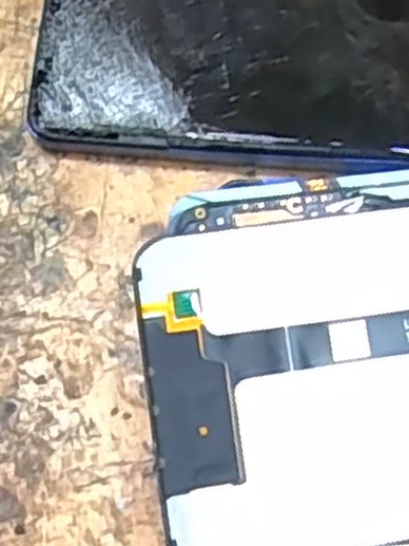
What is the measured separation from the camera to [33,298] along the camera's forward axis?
0.208 metres

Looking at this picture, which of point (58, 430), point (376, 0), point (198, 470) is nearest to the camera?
point (198, 470)

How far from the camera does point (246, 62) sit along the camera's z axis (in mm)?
213

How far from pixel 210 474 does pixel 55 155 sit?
9.8 cm

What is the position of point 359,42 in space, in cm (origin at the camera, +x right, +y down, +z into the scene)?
(4.3, -6.3, 21.6)

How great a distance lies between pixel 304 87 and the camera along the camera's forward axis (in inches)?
8.33

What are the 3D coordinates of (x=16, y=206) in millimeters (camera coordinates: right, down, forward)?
(-50, -18, 216)

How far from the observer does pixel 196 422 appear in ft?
0.564

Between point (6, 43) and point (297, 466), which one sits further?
point (6, 43)

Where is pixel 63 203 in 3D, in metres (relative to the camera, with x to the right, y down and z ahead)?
(-0.037, -0.019, 0.216)

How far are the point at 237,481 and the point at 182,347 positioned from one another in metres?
0.031

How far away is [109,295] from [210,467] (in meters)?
0.058

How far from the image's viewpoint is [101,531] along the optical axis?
192 mm

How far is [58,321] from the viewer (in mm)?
207

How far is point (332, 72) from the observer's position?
0.699ft

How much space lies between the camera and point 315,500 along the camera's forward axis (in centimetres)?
17.2

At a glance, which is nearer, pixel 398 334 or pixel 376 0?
pixel 398 334

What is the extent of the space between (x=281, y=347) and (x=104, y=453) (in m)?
0.054

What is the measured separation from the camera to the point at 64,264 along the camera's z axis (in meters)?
0.211

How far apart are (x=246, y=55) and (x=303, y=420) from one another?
0.099 m

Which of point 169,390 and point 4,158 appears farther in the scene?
point 4,158

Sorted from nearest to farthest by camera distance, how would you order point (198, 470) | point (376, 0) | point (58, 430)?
point (198, 470) → point (58, 430) → point (376, 0)

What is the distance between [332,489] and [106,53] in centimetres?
12.5
